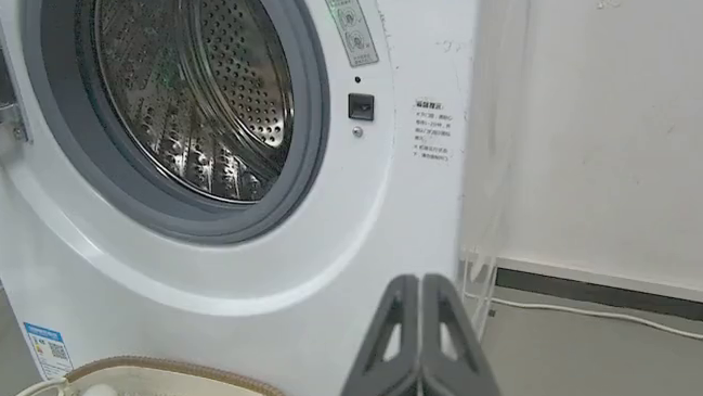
Between point (104, 164) and point (454, 180), the object deeper in the scene is point (104, 164).
The nearer to the camera, of point (343, 181) and point (189, 189), is point (343, 181).
The z-distance from the camera to point (268, 262) is 571mm.
As the crow flies, point (343, 181) to point (189, 189) is 248mm.
